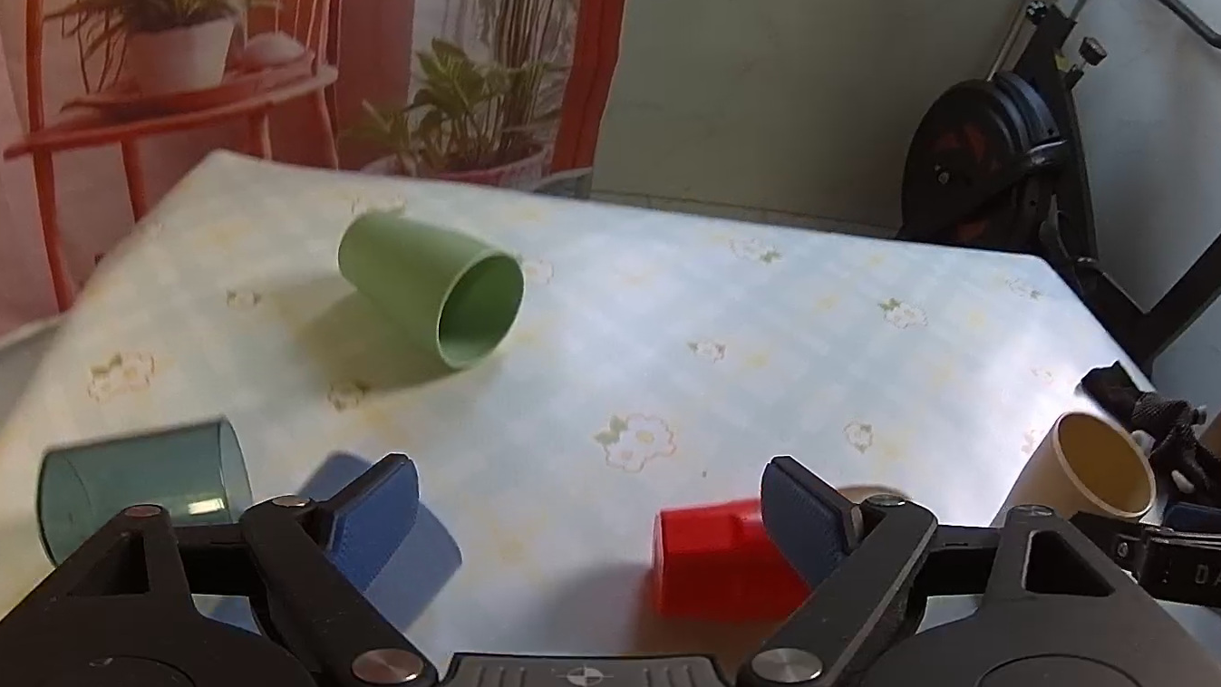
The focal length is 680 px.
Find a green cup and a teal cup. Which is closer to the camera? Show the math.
Green cup: pixel (435, 260), depth ≈ 35.2 cm
Teal cup: pixel (183, 469), depth ≈ 22.3 cm
Depths: 22.3 < 35.2
Answer: teal cup
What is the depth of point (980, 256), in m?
0.607
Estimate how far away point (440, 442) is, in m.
0.339
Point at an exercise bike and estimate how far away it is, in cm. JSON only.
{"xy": [994, 174], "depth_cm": 111.6}
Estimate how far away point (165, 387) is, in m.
0.326
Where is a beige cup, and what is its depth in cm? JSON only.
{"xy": [1095, 469], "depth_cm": 26.5}
